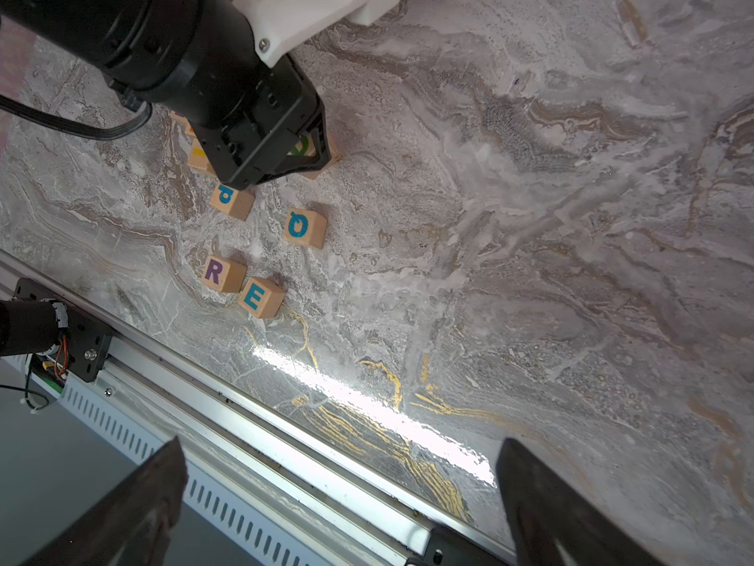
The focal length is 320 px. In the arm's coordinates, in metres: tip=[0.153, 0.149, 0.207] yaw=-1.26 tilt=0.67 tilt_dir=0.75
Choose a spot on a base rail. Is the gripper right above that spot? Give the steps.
Base rail: at (226, 392)
Spot straight below the gripper: (408, 369)
Error right in the picture ≈ -0.194 m
Error up in the picture ≈ -0.032 m
Picture right, in the arm's axes = (cos(yaw), sin(yaw)) = (cos(-1.26), sin(-1.26)) = (0.306, -0.952)
Picture up, in the arm's axes = (-sin(yaw), cos(yaw)) = (0.952, 0.306)
Move = error right * picture right + error up * picture up = -0.194 * (0.306, -0.952) + (-0.032) * (0.952, 0.306) = (-0.090, 0.175) m
Goal = tip + move = (0.153, 0.149) + (-0.090, 0.175) = (0.063, 0.324) m
Length of the move = sqrt((-0.090)^2 + 0.175^2) = 0.197 m
Lined up (within 0.02 m)? 0.197 >= 0.02, so no
